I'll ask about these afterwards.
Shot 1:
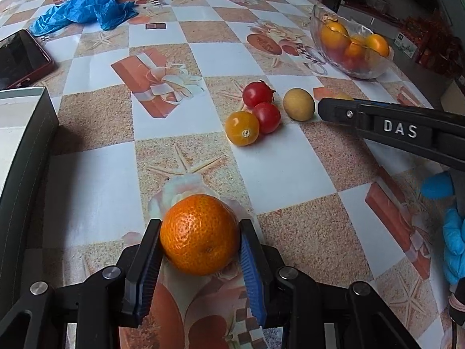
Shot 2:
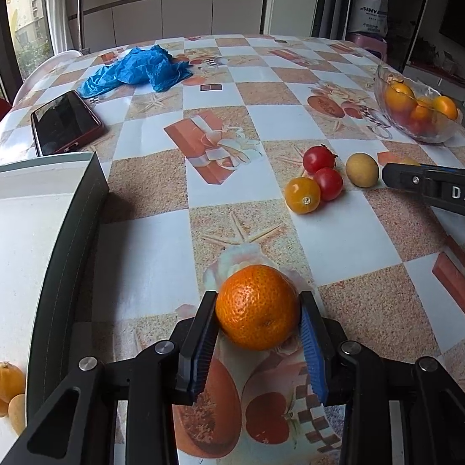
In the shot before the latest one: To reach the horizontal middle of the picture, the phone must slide right.
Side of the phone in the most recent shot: left.
